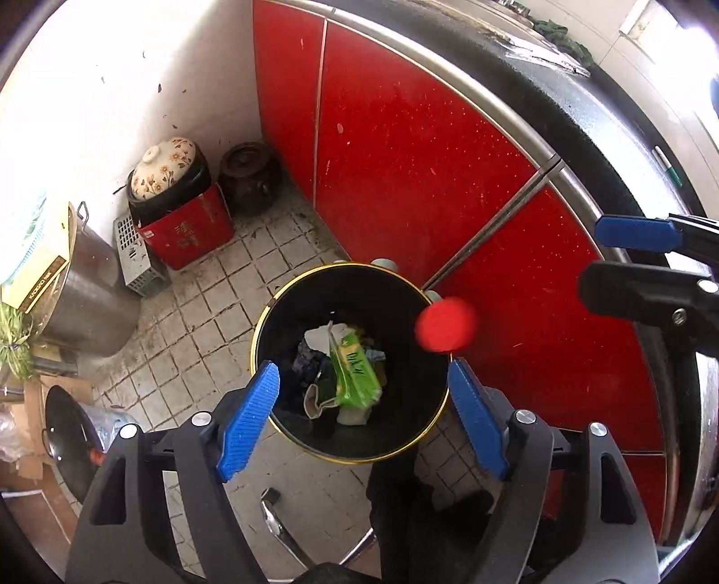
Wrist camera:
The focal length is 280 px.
**Question:** how much further back is the brown jar at pixel column 250, row 175 compared to the flowered pot at pixel column 169, row 169
No need to be exact. Write numbers in words.
**Answer:** seven inches

**Question:** Could you tell me how far apart the red box at pixel column 189, row 233 and the flowered pot at pixel column 169, row 169 really are? No need to be exact. Write numbers in words.
**Answer:** eight inches

**Question:** Judging from the image, how far is the round black bin at pixel column 355, row 287 from the floor at pixel column 215, row 324? No need to be exact. Write numbers in words.
**Answer:** twenty-three inches

**Question:** the camera and the round black bin at pixel column 355, row 287 more than 9.4 inches apart? Write 1 for yes and 0 for no.
**Answer:** 1

**Question:** Could you check which is nearer to the camera, the red cupboard at pixel column 404, row 171 or point column 185, row 106?
**Answer:** the red cupboard at pixel column 404, row 171

**Question:** Depth to point column 186, row 314, please. No need to be exact. Write numbers in words.
**Answer:** thirty inches

